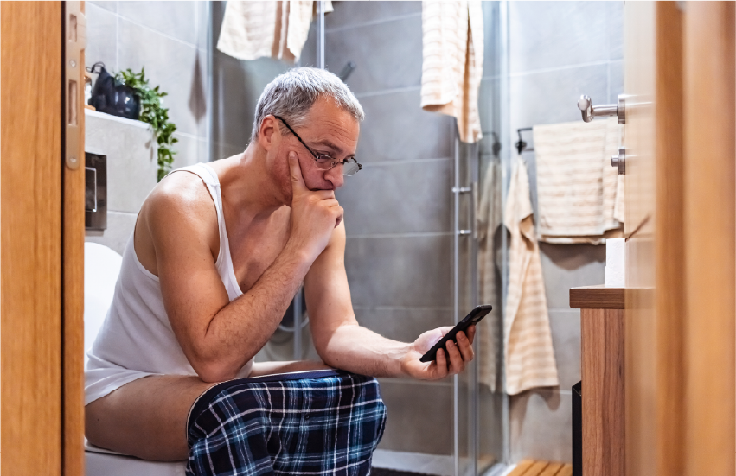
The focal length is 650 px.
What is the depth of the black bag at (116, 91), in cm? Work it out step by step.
Endpoints: (90, 71), (139, 115)
Physical size ≈ 18.8 cm
Size in pixels = sqrt((139 - 90)^2 + (115 - 71)^2) = 66 px
Distance = focal length * physical size / size in pixels = 650 * 18.8 / 66 = 185.2 cm
